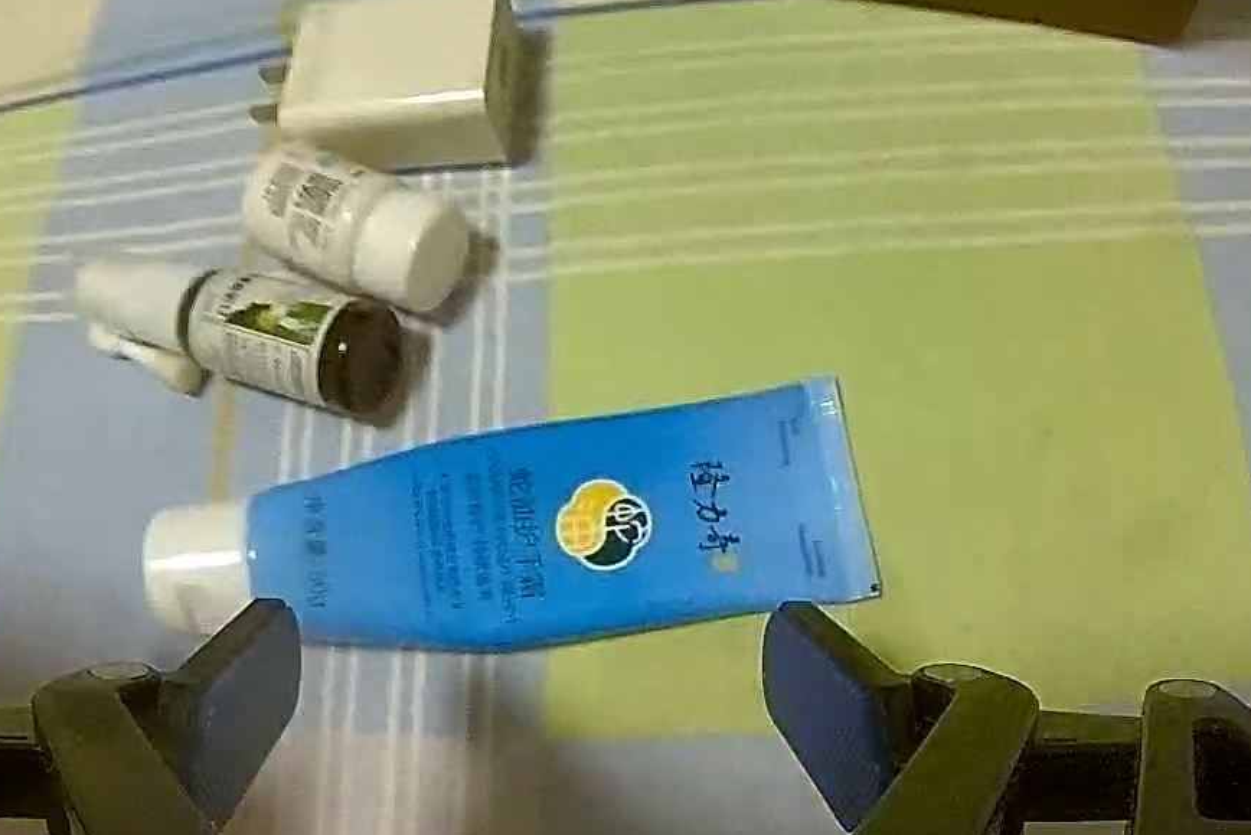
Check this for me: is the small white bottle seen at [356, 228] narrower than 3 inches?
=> yep
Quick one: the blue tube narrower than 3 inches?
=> yep
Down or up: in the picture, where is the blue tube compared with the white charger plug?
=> down
